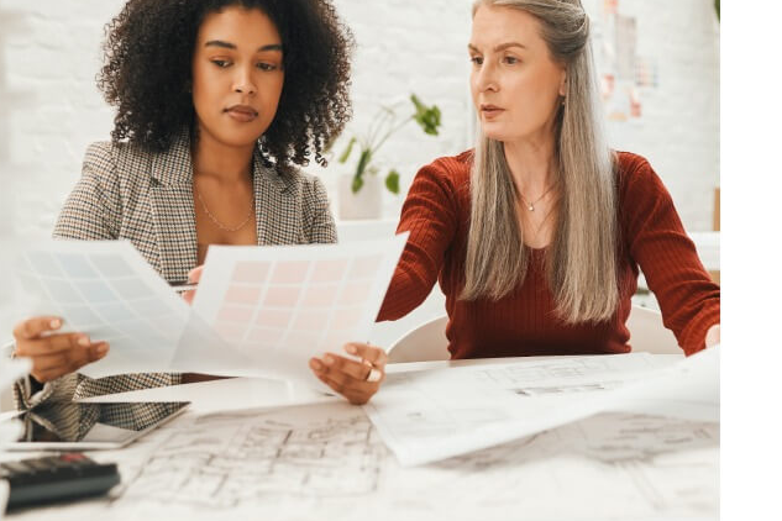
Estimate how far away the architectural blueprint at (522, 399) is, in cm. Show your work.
Edge pixels: (370, 422), (719, 379)
Real span: about 32.3 cm
Span in the image = sqrt((719 - 370)^2 + (422 - 379)^2) = 352 px
Focal length: about 830 px
Distance = focal length * real span / span in the image = 830 * 32.3 / 352 = 76.2 cm
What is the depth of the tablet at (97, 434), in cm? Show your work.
Edge pixels: (8, 445), (185, 413)
Real span: about 15.4 cm
Span in the image = sqrt((185 - 8)^2 + (445 - 413)^2) = 180 px
Distance = focal length * real span / span in the image = 830 * 15.4 / 180 = 71.0 cm
